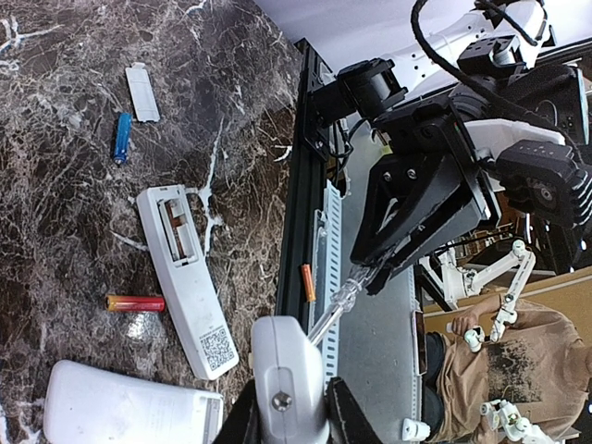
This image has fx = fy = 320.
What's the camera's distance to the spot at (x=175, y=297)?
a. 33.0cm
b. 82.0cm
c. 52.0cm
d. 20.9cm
d
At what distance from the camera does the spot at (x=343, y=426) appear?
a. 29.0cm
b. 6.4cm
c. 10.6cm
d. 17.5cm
b
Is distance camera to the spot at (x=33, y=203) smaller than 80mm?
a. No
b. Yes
a
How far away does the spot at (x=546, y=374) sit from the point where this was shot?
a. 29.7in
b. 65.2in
a
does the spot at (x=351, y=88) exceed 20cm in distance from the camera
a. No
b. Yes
b
